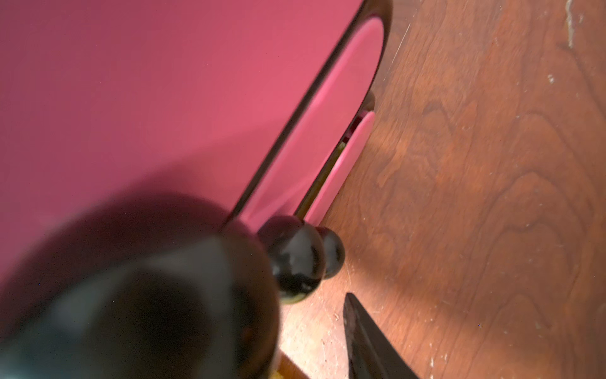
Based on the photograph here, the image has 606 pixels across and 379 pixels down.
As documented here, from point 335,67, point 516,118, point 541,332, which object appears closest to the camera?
point 335,67

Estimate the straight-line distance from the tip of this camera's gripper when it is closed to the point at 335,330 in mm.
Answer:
82

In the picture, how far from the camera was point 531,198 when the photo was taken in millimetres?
140

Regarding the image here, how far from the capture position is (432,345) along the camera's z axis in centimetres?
13.9

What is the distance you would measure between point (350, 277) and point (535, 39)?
212 mm

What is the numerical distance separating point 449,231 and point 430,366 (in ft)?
0.271

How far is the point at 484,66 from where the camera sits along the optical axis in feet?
0.527

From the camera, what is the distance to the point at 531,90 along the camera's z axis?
0.150 metres

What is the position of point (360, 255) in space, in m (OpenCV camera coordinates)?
(0.051, 0.049, 0.159)

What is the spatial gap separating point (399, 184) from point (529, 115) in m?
0.096

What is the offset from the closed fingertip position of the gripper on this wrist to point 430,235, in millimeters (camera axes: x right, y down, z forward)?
(97, -18, 55)

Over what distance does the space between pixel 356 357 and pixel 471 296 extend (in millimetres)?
109

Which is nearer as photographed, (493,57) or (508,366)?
(508,366)

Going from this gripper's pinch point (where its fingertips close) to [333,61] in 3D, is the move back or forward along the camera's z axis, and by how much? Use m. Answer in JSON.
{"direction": "back", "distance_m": 0.030}

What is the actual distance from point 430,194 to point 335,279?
3.59 inches

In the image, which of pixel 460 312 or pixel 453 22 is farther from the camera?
pixel 453 22

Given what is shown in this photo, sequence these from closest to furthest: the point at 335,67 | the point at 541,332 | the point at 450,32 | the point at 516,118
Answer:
the point at 335,67
the point at 541,332
the point at 516,118
the point at 450,32

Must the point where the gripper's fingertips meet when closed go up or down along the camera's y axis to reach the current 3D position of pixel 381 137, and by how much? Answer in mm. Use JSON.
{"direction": "up", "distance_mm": 87}

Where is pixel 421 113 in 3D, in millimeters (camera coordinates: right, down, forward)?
(101, -53, 166)

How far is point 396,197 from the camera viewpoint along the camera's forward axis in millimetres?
160

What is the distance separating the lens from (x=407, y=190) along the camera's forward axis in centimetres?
15.9

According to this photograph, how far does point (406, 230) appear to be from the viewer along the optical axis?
0.155 m

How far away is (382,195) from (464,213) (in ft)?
0.178

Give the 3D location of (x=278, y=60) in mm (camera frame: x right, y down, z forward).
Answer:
(-3, -28, 51)

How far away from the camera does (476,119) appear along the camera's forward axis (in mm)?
156

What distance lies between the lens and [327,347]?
15.4 cm

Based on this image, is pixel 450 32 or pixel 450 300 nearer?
pixel 450 300
